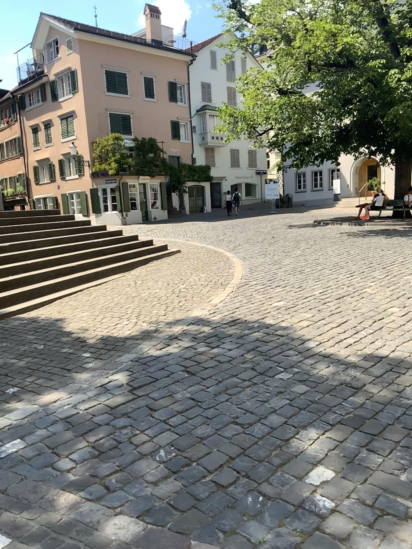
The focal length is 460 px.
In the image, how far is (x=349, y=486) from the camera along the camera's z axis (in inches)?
90.7

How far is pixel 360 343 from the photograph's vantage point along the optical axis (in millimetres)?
4258

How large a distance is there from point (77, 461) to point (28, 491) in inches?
12.6

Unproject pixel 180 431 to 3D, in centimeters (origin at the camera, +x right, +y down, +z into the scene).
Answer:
(-17, 101, 293)

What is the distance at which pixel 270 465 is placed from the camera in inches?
99.0

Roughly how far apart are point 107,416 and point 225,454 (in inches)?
38.0

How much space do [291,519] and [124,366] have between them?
7.57ft

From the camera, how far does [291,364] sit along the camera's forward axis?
3893 millimetres

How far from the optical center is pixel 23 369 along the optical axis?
4.21 m

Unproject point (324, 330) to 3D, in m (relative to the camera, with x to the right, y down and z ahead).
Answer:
(1.20, 0.59, 4.69)

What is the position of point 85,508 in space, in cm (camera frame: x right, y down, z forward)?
(-59, 115, 224)

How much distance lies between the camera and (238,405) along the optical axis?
3.23 metres

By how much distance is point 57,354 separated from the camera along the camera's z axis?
455 centimetres

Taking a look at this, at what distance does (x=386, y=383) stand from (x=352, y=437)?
32.8 inches

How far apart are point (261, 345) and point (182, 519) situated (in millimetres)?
2397

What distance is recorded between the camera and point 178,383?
364 cm

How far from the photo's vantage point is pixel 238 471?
247 cm
